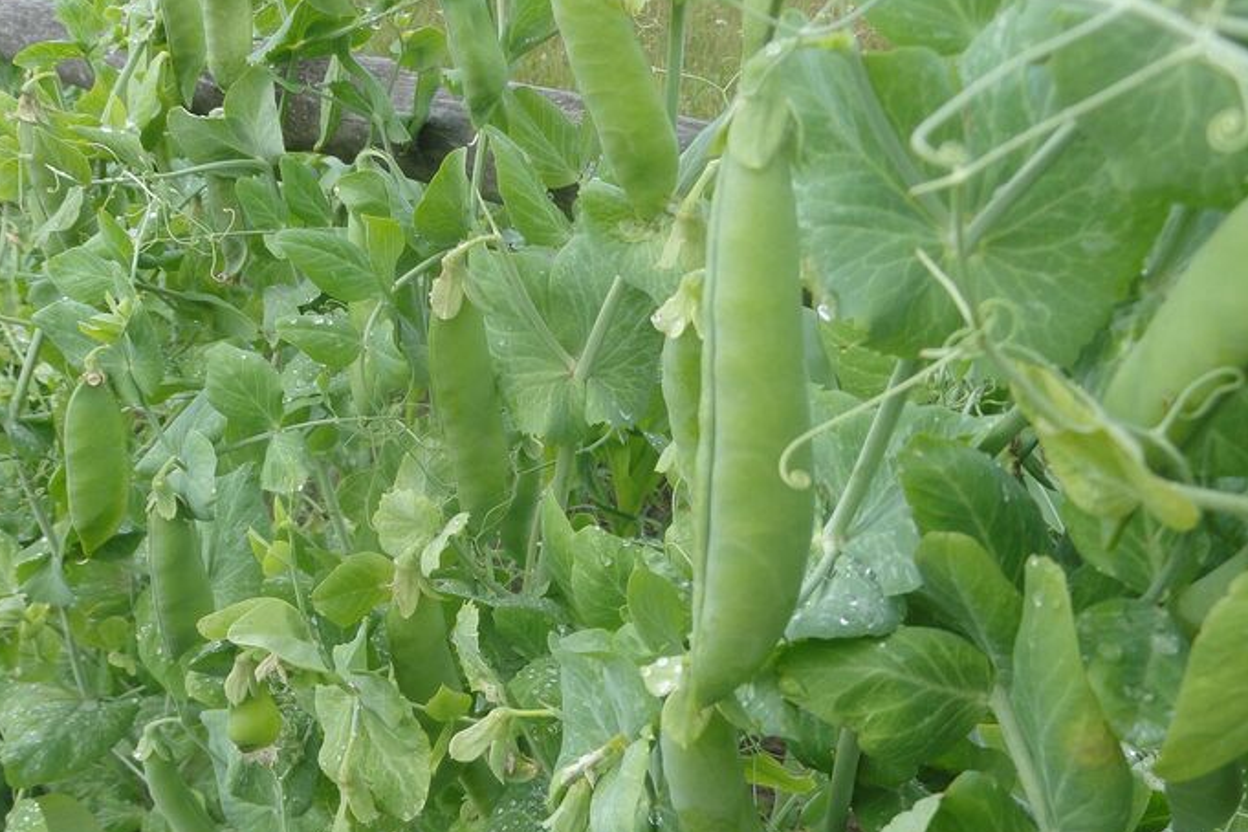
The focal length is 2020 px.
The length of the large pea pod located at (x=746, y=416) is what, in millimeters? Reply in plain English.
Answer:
The estimated length of the large pea pod located at (x=746, y=416) is 82 millimeters.
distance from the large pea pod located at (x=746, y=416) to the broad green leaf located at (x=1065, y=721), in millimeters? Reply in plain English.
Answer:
Between the large pea pod located at (x=746, y=416) and the broad green leaf located at (x=1065, y=721), the distance is 64 millimeters.
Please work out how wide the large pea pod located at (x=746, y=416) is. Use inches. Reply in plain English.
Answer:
The large pea pod located at (x=746, y=416) is roughly 0.6 inches across.
